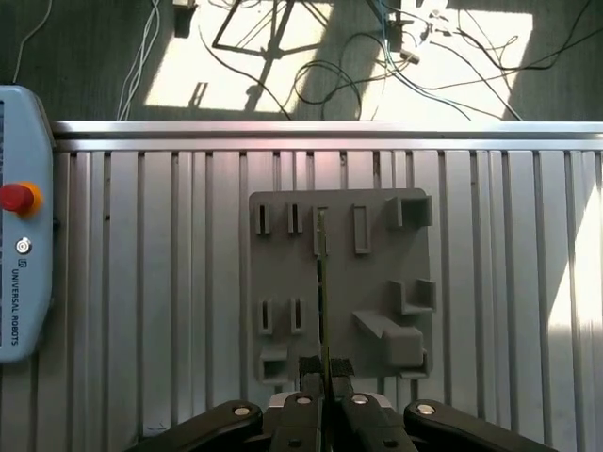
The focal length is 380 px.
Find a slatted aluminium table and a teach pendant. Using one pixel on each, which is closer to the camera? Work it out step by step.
Slatted aluminium table: at (169, 311), depth: about 42.6 cm
Teach pendant: at (20, 236), depth: about 38.6 cm
Compare the depths: 38.6 < 42.6
Closer: teach pendant
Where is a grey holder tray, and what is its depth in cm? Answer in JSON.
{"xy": [378, 282], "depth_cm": 42.8}
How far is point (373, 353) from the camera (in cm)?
42.6
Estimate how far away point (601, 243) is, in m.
0.448
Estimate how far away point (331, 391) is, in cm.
13.2
